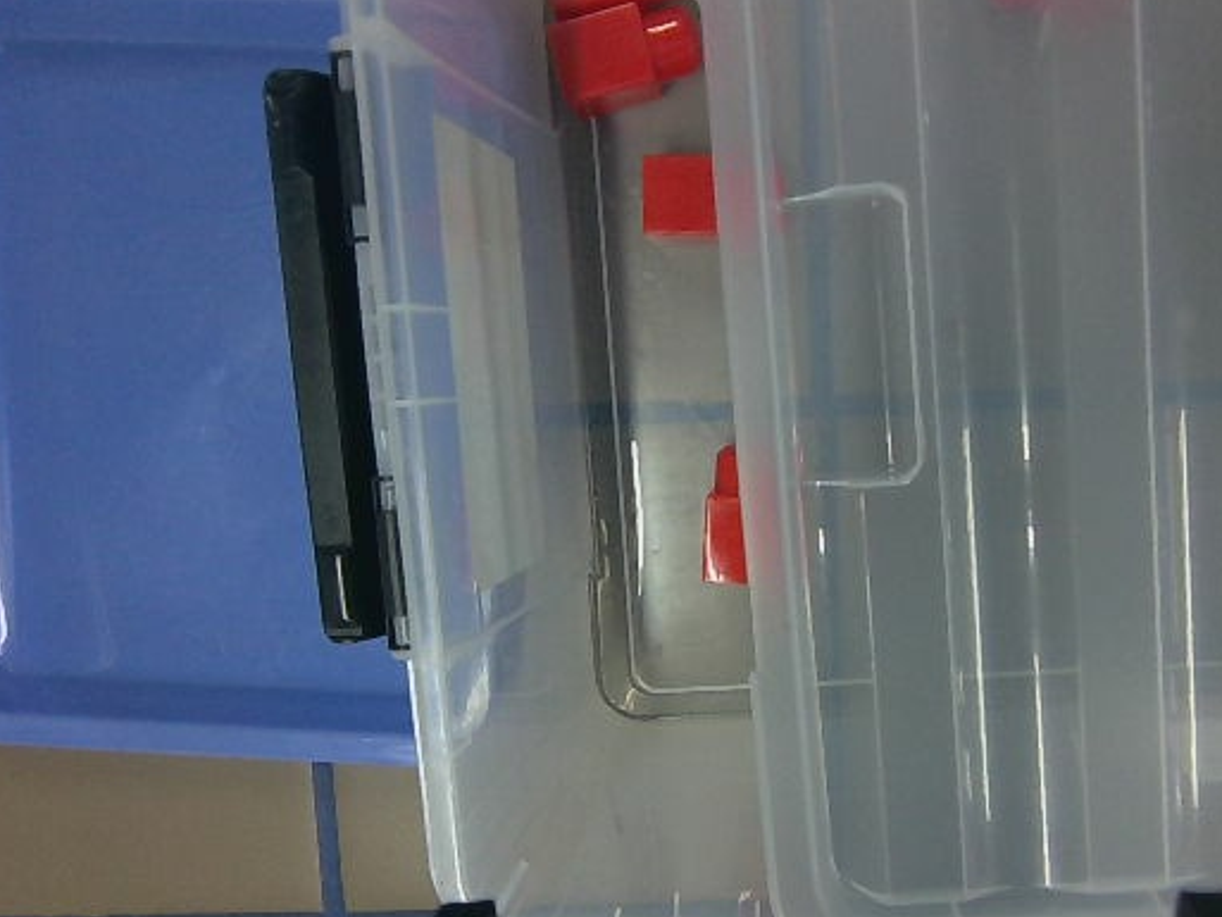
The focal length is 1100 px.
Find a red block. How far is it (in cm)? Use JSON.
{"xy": [620, 55], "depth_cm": 43.1}
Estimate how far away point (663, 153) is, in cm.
46.7
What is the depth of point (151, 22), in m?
0.46
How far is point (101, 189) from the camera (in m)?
0.48
